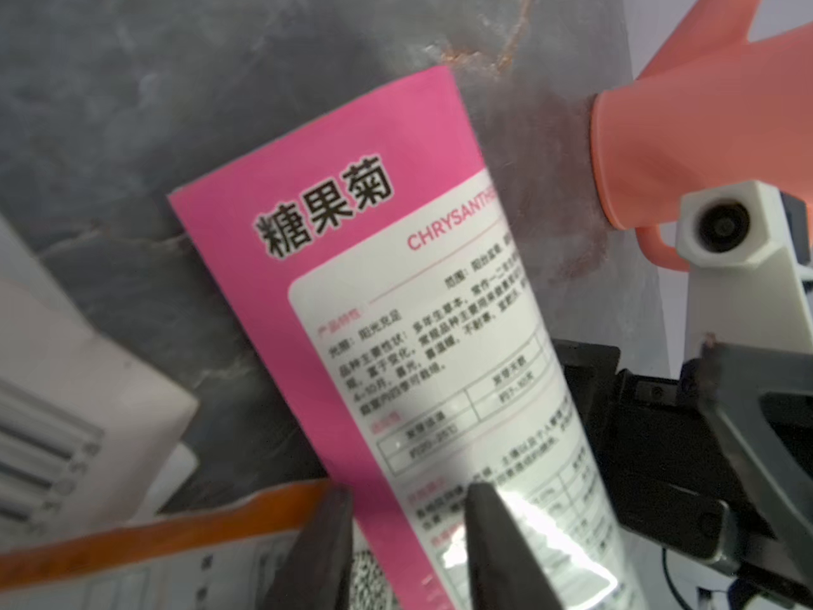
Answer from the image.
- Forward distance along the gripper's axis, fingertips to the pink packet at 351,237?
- 17 millimeters
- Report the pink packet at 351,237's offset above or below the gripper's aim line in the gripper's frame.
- 54 millimeters up
